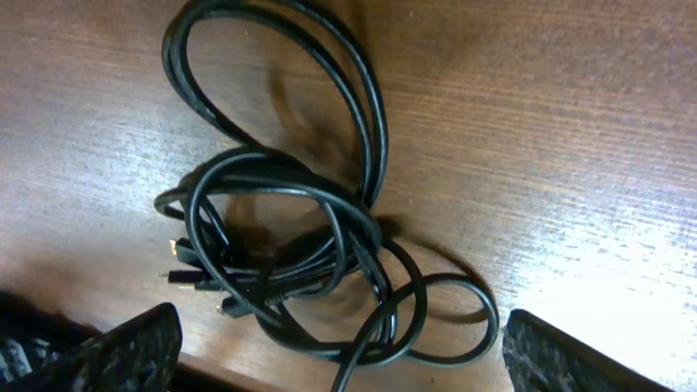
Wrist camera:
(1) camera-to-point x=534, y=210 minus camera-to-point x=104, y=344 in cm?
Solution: 9.1 cm
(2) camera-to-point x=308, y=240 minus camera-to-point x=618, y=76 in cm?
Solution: 6.9 cm
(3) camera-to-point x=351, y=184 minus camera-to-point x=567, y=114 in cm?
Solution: 4.2 cm
